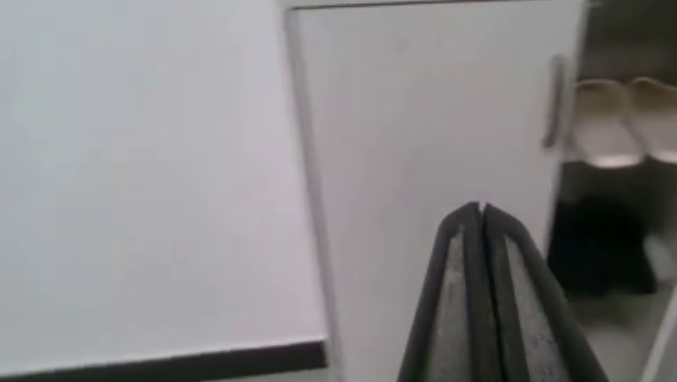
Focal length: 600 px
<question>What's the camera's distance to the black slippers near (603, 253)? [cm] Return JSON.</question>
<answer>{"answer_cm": 74.5}</answer>
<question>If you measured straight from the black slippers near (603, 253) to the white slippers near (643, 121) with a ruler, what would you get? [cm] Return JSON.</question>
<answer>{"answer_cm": 19.6}</answer>
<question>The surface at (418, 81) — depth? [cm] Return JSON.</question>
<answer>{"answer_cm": 48.6}</answer>
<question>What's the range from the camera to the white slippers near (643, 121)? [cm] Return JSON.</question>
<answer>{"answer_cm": 62.9}</answer>
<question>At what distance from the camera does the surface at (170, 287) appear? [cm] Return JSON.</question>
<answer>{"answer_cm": 94.3}</answer>
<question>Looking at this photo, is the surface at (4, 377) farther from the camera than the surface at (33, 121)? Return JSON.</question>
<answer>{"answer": true}</answer>
